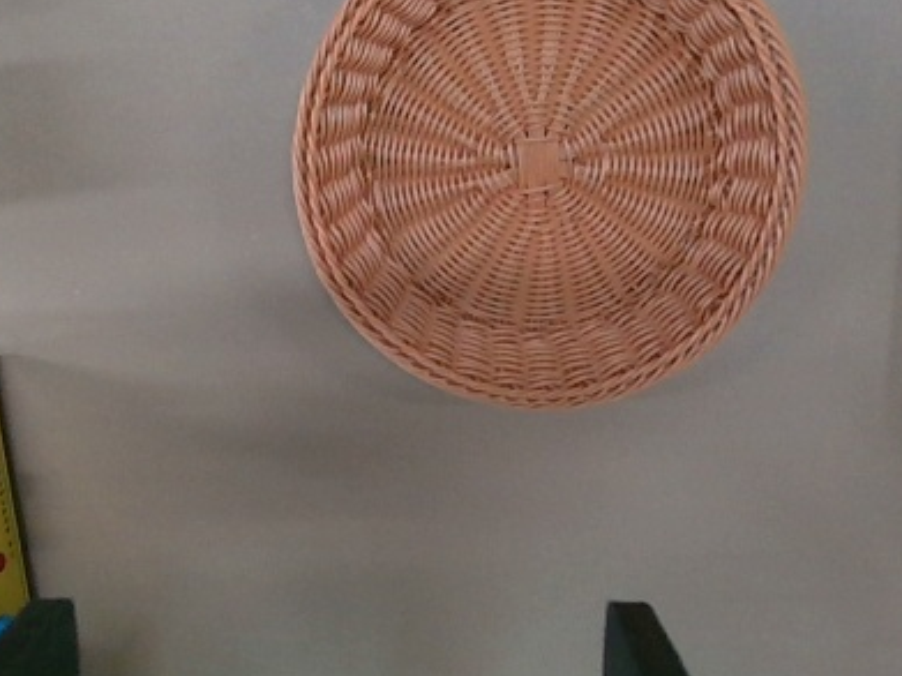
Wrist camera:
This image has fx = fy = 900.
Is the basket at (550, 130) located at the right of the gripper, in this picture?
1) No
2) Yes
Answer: 2
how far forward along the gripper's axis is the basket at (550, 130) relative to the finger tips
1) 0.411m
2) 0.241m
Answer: 1
